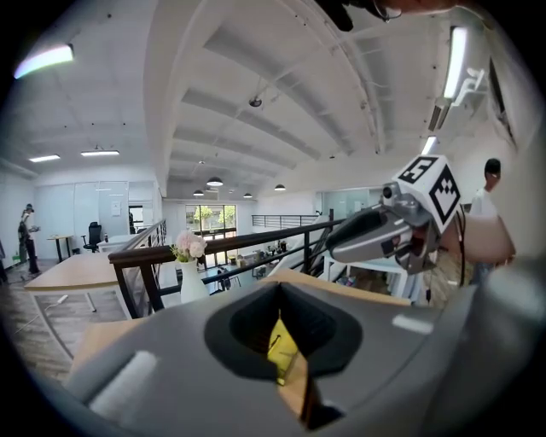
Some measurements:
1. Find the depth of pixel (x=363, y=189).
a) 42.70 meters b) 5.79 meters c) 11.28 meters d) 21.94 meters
b
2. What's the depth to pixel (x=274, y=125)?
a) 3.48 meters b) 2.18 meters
a
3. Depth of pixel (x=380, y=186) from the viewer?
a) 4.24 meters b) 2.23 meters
a
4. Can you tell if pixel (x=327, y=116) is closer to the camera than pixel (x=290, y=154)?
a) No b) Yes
b
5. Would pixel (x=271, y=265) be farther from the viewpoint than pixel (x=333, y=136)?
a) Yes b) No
a
